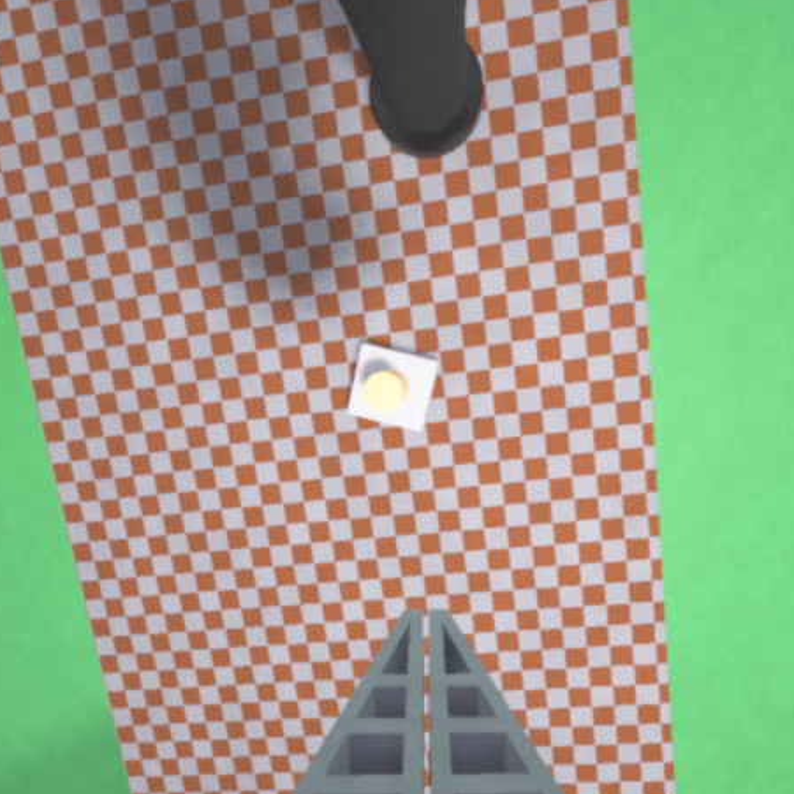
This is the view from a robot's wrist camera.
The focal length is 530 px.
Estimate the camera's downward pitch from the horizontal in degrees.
About 79°.
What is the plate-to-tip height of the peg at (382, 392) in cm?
About 4.0cm.
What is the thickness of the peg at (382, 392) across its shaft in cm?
About 3.0cm.
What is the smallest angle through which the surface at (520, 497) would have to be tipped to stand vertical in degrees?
About 90°.
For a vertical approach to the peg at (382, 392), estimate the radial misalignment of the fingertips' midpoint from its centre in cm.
About 6.6cm.
